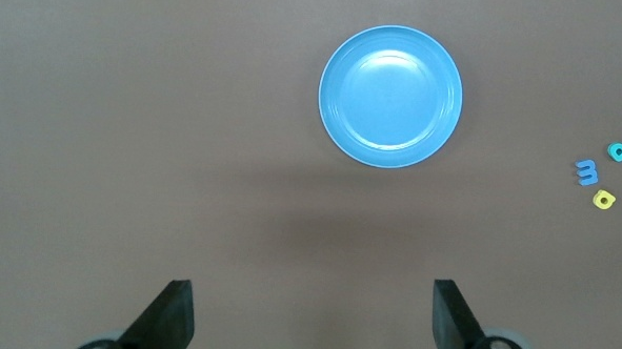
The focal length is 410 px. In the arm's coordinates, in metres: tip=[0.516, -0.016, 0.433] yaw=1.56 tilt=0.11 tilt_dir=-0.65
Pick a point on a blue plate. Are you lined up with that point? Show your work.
Blue plate: pixel (392, 93)
Spot straight below the gripper: (353, 124)
Offset right in the image: about 0.056 m
Offset up in the image: about 0.045 m
Image right, in the arm's axes = (cos(yaw), sin(yaw)) = (cos(1.56), sin(1.56)) = (0.011, 1.000)
Image up, in the arm's axes = (-sin(yaw), cos(yaw)) = (-1.000, 0.011)
Move = offset right * image right + offset up * image up = 0.056 * (0.011, 1.000) + 0.045 * (-1.000, 0.011) = (-0.044, 0.056) m
Target = tip + move = (0.516, -0.016) + (-0.044, 0.056) = (0.472, 0.040) m
Distance to move = sqrt((-0.044)^2 + 0.056^2) = 0.071 m
Lined up (within 0.02 m)? 0.071 >= 0.02, so no
